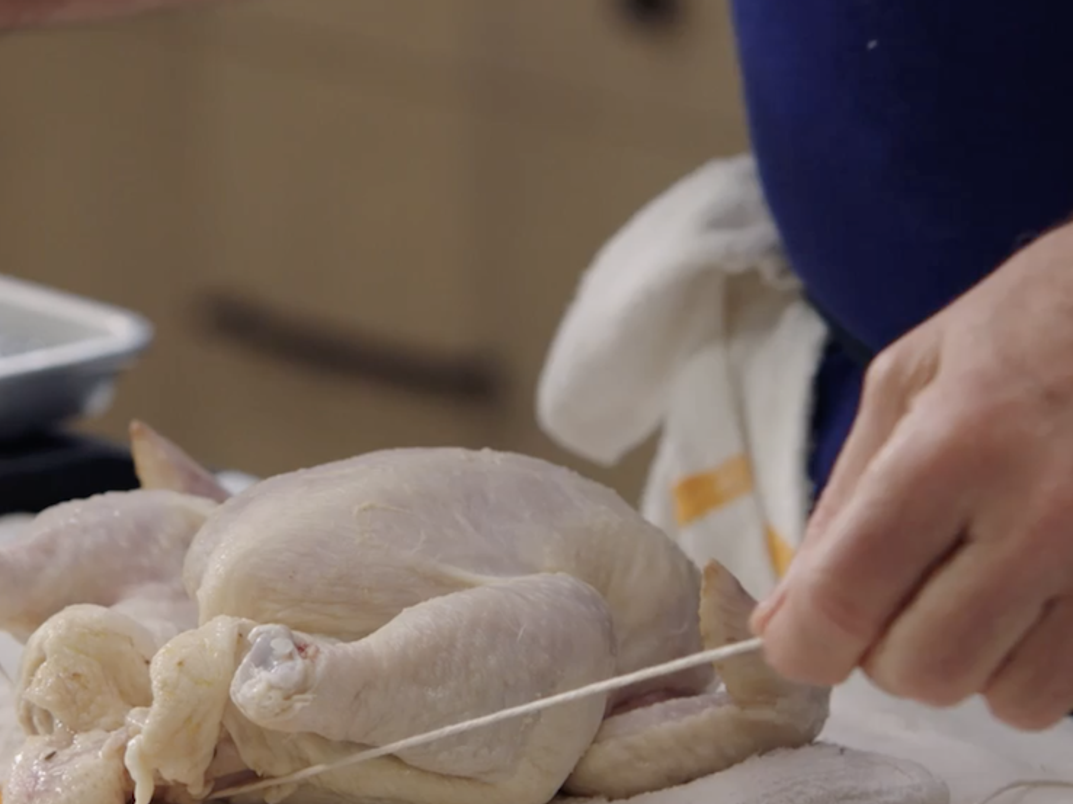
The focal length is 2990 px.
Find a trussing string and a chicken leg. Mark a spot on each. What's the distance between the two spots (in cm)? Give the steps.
Trussing string: pixel (503, 716), depth ≈ 79.8 cm
Chicken leg: pixel (439, 672), depth ≈ 80.2 cm
Difference across the image ≈ 2.0 cm
Depth difference = 80.2 - 79.8 = 0.4 cm
Total distance = √(difference across the image² + depth difference²) = √(2.0² + 0.4²) = 2.0 cm
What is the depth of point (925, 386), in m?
0.718
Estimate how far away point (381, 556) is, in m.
0.837
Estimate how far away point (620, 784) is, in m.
0.854
